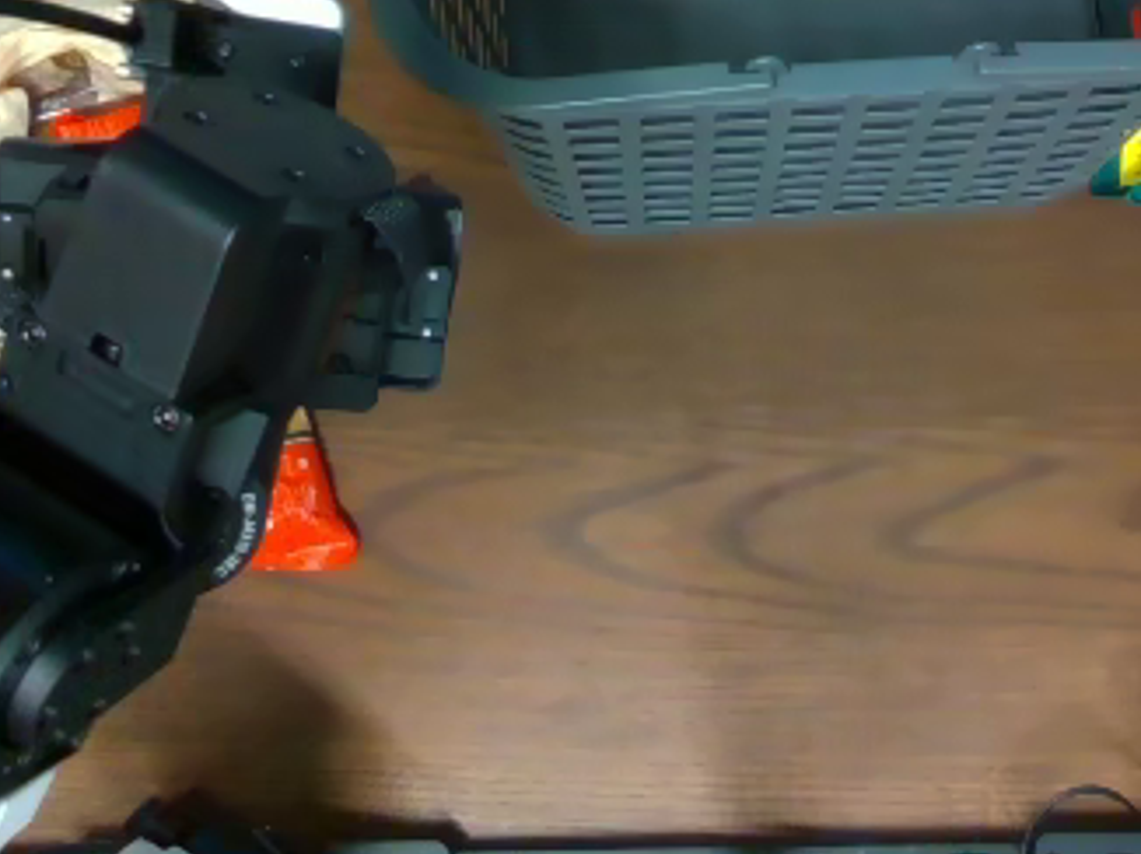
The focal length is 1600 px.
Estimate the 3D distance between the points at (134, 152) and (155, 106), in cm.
2.2
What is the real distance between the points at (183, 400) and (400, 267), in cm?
15.6
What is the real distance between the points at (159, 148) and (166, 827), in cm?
43.5
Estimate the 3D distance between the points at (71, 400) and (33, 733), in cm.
7.4
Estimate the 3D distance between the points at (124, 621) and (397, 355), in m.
0.190
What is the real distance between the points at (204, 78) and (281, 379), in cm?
7.4
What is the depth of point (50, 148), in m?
0.480
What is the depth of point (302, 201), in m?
0.355
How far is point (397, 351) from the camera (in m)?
0.521
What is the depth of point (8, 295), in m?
0.505
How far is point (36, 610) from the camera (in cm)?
31.8
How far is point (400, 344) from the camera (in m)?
0.520
